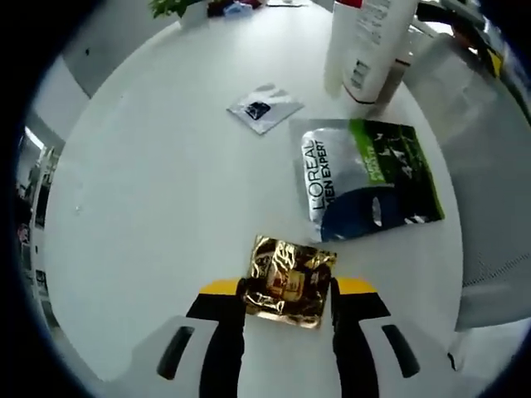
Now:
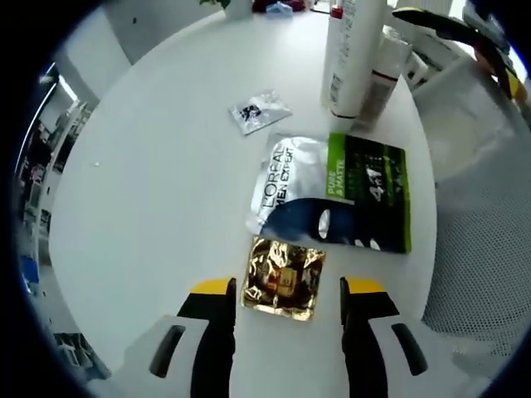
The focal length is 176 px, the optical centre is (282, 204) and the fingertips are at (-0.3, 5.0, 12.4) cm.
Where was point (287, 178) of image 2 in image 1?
[329, 173]
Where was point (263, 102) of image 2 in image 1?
[267, 97]
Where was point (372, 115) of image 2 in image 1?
[386, 98]
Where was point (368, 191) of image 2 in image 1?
[402, 171]
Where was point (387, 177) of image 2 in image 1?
[409, 155]
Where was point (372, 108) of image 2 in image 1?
[386, 91]
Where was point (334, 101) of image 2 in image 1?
[358, 88]
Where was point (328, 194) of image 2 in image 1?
[372, 181]
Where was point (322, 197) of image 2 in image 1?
[368, 186]
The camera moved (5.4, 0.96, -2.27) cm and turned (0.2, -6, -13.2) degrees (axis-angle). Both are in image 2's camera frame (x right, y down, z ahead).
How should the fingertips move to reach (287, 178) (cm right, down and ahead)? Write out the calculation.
Match in image 1: (329, 173)
Lens distortion: small
With the camera's turn undone = (329, 173) rotated by (-0.2, 6, 13.2) degrees = (355, 187)
Disparity in x = 355 - 287 = 68 px
Pixels from centre = 355 - 282 = 73 px
Depth = (focal length · move right - pixels from centre · move ahead) / disparity = (176 · 5.4 - 73 · (-2.27)) / 68 = (950.4 - (-165.71)) / 68 = 1116.11 / 68 = 16.4 cm
Right of the camera = (x - centre x) · depth / focal length = (287 - 282) · 16.4 / 176 = 0.5 cm
Down from the camera = (y - centre y) · depth / focal length = (178 - 204) · 16.4 / 176 = -2.4 cm
Offset = (right, down, depth) - fingertips = (0.5, -2.4, 16.4) - (-0.3, 5.0, 12.4) = (0.8, -7.4, 4.0) cm
Between the fingers? no
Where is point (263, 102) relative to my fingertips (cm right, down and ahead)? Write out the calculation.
Match in image 1: (267, 97)
Lens distortion: too large to triangulate
Depth by eye ≈ 19.9 cm
Right of the camera ≈ -2.5 cm
Down from the camera ≈ -13.1 cm
Offset = (right, down, depth) - fingertips = (-2.5, -13.1, 19.9) - (-0.3, 5.0, 12.4) = (-2.2, -18.1, 7.5) cm
Between the fingers? no
